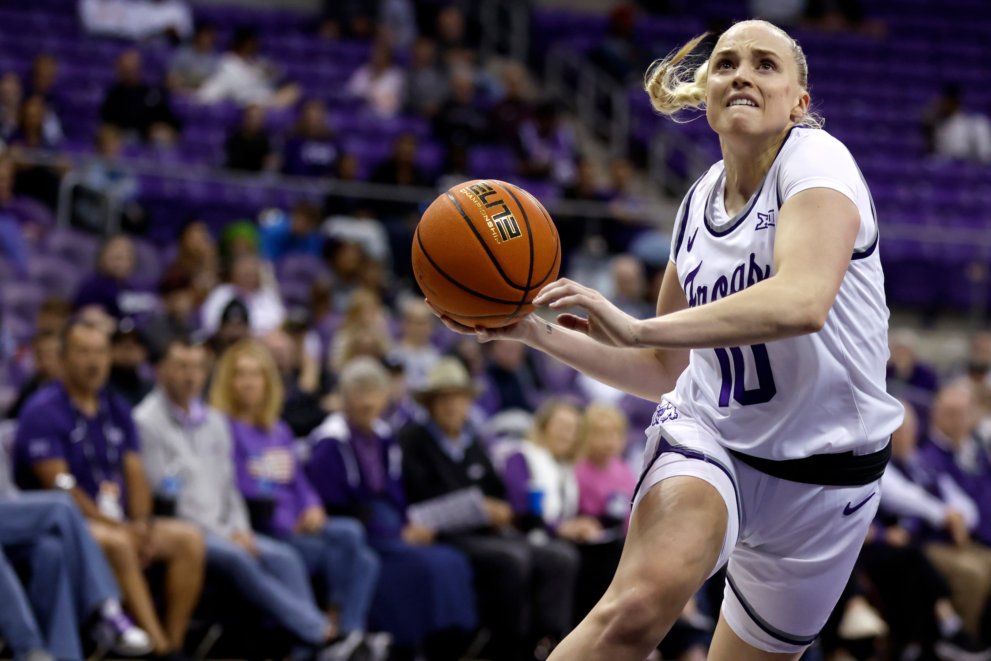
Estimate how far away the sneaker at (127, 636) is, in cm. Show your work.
Edge pixels: (91, 635), (152, 646)
Actual span across the line of sight ≈ 28.2 cm
Span in pixels = √((152 - 91)² + (646 - 635)²) = 62 px
Focal length ≈ 2220 px
Depth = focal length × actual span / span in pixels = 2220 × 28.2 / 62 = 1009.7 cm
